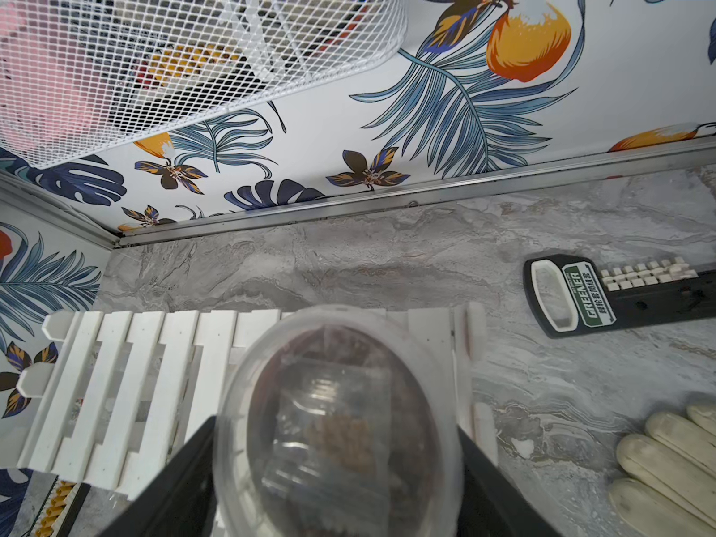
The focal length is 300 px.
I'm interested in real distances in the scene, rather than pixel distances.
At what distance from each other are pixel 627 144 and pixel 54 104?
26.85 inches

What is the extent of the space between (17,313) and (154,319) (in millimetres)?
631

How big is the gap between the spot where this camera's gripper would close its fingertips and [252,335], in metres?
0.101

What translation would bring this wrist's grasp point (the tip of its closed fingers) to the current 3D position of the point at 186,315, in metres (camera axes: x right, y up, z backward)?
(-0.109, 0.019, -0.099)

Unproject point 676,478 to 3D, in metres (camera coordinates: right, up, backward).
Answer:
(0.295, -0.182, -0.314)

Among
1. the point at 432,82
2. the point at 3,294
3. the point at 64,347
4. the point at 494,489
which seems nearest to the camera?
the point at 494,489

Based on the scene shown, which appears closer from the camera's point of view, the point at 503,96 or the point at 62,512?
the point at 503,96

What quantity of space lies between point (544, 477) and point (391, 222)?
353mm

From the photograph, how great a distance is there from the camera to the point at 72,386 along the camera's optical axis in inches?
7.82

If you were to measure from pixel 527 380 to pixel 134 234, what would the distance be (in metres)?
0.829

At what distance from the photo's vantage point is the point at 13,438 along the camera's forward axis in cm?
18.4

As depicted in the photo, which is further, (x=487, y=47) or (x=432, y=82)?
(x=432, y=82)

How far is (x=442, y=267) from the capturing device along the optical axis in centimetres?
45.3

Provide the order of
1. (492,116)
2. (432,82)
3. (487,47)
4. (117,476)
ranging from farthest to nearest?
(492,116), (432,82), (487,47), (117,476)

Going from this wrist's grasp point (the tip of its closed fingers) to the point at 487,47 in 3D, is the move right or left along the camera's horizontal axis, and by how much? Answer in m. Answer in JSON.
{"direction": "right", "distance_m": 0.144}

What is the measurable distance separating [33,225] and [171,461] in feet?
2.665

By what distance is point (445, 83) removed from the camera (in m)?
0.366

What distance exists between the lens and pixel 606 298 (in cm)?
37.6

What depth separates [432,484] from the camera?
0.237 ft

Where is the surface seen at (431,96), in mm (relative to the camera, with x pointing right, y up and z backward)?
(89, 201, -383)

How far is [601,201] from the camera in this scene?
430 mm

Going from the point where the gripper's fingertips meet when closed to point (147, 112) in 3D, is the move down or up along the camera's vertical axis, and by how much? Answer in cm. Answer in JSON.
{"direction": "up", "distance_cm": 16.4}

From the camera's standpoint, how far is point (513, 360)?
0.389 meters

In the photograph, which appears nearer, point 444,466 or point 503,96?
point 444,466

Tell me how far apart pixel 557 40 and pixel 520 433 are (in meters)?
0.394

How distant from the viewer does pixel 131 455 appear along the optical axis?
0.562 ft

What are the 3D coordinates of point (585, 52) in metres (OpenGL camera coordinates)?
(0.238, 0.213, -0.337)
